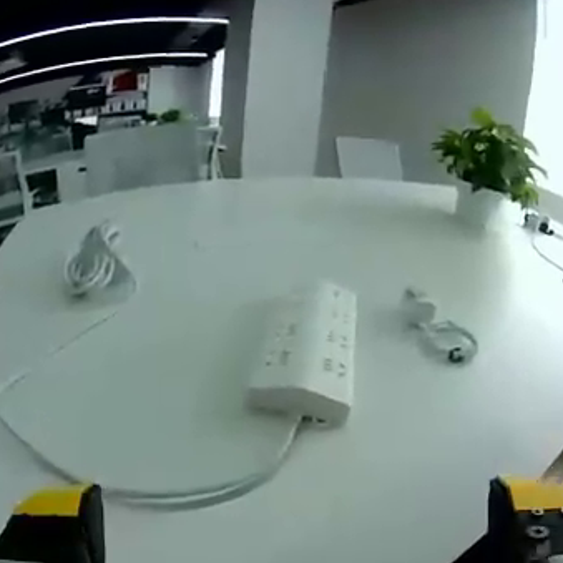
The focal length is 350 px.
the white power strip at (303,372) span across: 8.6cm
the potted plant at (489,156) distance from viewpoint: 77.0cm
